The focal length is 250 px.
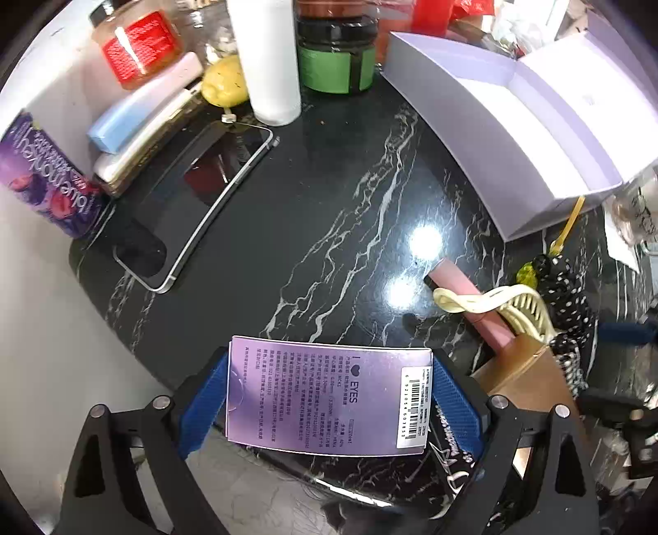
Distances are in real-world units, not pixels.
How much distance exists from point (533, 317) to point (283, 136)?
0.702 ft

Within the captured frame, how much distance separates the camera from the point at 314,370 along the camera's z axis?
9.8 cm

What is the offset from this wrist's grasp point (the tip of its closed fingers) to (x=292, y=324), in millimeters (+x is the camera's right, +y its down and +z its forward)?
(-19, -10, 2)

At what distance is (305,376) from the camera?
0.097 m

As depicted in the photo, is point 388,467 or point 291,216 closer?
point 388,467

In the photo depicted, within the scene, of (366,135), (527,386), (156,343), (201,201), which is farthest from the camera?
(366,135)

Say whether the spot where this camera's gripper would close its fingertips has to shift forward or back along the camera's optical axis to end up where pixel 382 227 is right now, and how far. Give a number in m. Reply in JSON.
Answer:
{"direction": "forward", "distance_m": 0.019}

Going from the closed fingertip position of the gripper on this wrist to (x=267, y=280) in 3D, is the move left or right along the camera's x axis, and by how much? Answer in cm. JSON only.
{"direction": "left", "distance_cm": 3.4}

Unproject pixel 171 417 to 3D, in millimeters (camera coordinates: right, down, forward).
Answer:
(-51, 45, 61)

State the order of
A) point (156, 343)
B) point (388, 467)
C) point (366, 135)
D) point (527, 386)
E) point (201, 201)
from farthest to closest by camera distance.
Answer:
point (366, 135) → point (201, 201) → point (156, 343) → point (388, 467) → point (527, 386)

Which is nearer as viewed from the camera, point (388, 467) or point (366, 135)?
point (388, 467)

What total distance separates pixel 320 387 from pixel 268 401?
0.023 meters

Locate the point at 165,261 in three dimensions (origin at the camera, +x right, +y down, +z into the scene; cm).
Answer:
(-10.5, -1.1, 13.9)

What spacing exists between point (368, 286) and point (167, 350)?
12.8 cm

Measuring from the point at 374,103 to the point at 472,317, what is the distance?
0.197m

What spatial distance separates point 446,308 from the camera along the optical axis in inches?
4.21

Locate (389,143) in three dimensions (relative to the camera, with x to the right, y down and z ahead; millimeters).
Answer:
(48, -105, 172)

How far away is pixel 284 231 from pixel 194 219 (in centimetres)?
6.3

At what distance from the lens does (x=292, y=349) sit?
101mm

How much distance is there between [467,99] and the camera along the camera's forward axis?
0.408 feet

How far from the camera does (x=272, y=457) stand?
111mm

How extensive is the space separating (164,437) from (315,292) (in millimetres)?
103

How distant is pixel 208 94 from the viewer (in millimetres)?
161

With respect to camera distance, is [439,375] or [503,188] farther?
[503,188]

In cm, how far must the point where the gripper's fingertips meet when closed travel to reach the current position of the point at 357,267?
4.5

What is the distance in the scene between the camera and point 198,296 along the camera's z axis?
0.452 feet

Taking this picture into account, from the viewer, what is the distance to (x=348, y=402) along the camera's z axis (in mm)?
94
